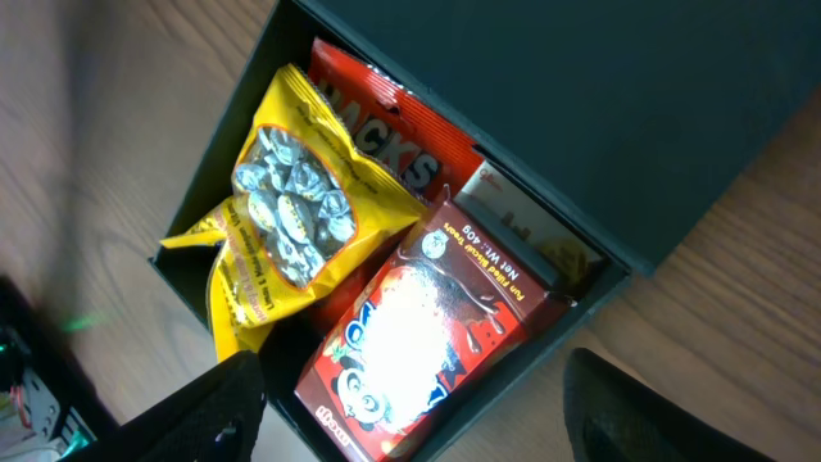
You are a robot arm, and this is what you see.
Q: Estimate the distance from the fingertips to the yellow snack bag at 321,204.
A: 0.136 m.
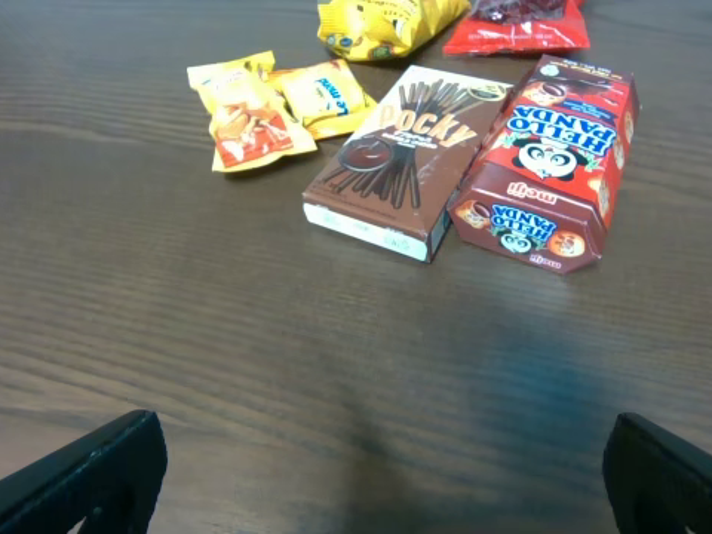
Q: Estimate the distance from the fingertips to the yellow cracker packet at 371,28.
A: 0.334 m.
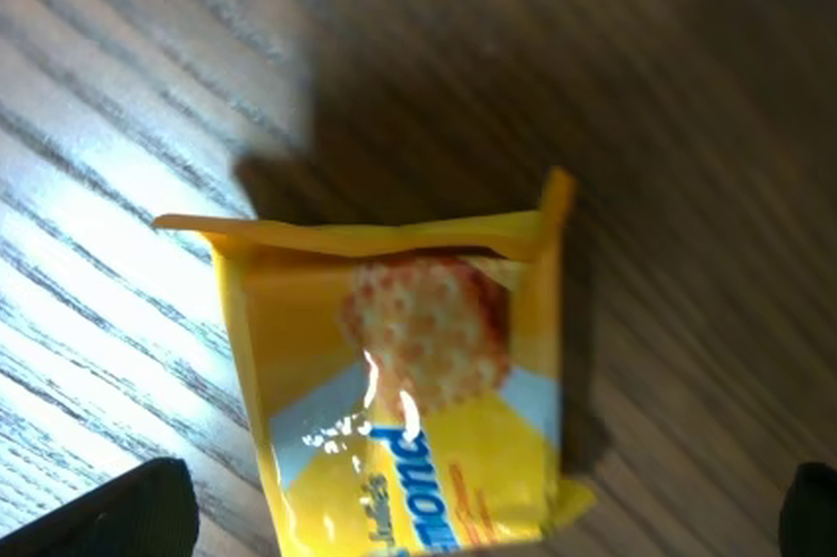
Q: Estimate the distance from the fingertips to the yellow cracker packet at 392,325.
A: 0.028 m.
